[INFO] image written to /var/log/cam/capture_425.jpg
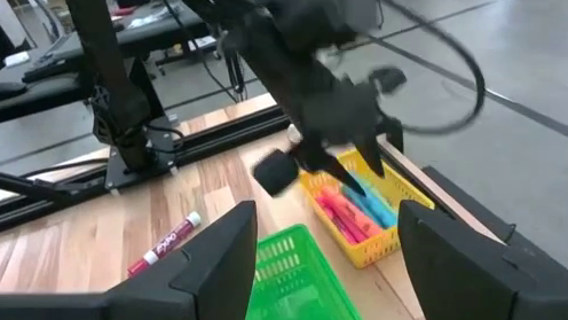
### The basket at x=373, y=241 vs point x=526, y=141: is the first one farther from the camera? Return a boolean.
false

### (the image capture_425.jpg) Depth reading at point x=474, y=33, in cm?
approximately 287 cm

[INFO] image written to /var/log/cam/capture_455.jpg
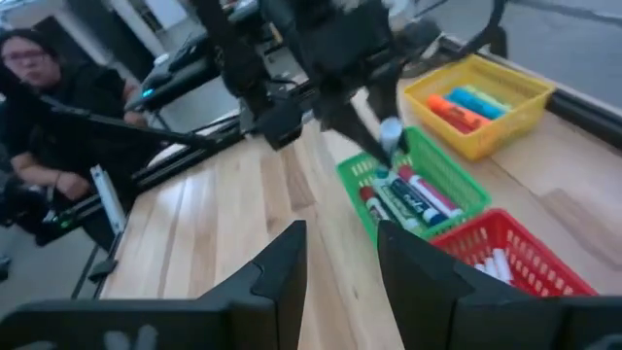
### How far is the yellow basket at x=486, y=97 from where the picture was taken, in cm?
approximately 42 cm

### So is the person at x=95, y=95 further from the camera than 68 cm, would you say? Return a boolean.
true

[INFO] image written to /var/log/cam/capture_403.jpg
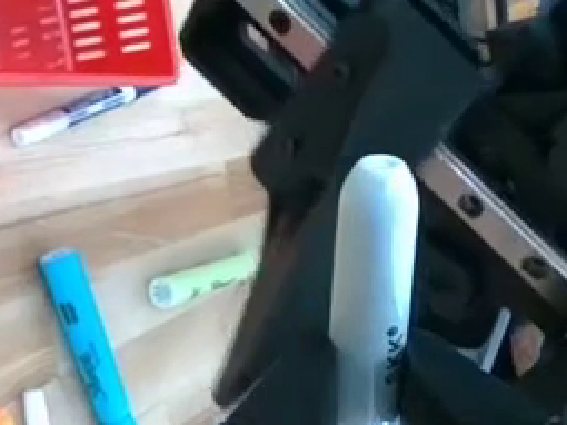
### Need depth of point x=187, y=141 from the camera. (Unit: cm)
approximately 48 cm

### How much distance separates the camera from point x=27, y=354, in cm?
approximately 34 cm

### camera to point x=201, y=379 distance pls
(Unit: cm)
approximately 47 cm

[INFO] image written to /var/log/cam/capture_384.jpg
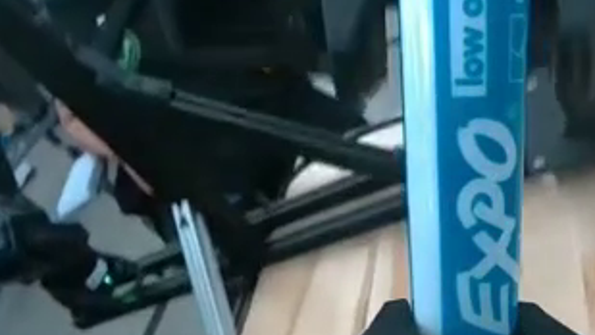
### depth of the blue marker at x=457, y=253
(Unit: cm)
approximately 8 cm

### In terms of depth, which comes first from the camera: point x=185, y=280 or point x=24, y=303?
point x=185, y=280

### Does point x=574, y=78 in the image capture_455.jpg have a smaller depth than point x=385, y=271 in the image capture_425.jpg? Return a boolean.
false

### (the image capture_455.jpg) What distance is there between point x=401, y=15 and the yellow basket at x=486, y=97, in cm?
approximately 21 cm

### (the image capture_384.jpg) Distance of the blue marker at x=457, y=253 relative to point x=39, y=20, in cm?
approximately 49 cm

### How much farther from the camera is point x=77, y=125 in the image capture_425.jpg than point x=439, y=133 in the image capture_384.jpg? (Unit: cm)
290 cm

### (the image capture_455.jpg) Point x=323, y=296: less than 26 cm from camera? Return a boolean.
false

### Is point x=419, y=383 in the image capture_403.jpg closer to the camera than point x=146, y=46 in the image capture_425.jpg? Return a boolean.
true

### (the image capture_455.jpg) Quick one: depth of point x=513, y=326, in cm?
approximately 4 cm

